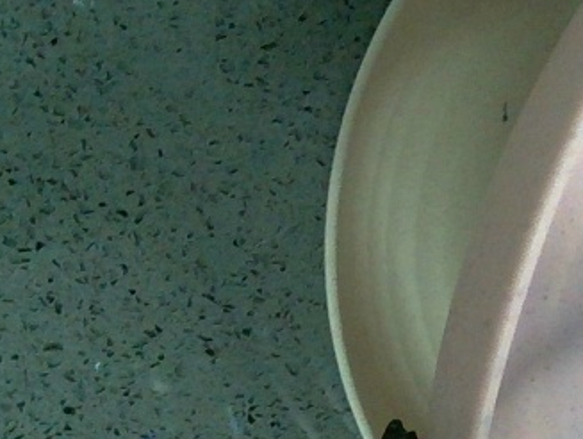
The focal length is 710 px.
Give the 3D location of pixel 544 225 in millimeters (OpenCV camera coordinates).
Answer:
(26, 1, 71)

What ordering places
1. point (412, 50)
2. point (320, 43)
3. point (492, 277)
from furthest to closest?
point (320, 43), point (412, 50), point (492, 277)

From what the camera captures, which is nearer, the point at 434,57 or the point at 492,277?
the point at 492,277

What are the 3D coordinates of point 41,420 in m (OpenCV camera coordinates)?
(-0.059, 0.048, 0.170)

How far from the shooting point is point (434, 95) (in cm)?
16.2

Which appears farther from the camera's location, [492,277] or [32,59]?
[32,59]

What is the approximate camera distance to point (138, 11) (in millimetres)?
174

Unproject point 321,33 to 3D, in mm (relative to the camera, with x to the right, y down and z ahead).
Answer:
(8, -46, 182)

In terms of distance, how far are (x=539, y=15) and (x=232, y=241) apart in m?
0.090

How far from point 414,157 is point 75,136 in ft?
0.256

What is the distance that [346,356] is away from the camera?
0.500 feet

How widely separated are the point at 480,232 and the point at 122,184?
11.5cm

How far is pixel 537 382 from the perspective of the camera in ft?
0.356

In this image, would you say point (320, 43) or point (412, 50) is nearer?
point (412, 50)

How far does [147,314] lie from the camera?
0.174 m

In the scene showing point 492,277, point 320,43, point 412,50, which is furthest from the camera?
point 320,43

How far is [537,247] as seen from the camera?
0.071 m

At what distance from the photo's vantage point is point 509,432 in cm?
10.8

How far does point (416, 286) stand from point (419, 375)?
0.067ft

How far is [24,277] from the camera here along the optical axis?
0.170 metres

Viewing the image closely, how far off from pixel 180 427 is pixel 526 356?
9.9 centimetres

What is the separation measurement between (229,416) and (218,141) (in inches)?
2.69

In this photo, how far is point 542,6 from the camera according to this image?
0.540 ft
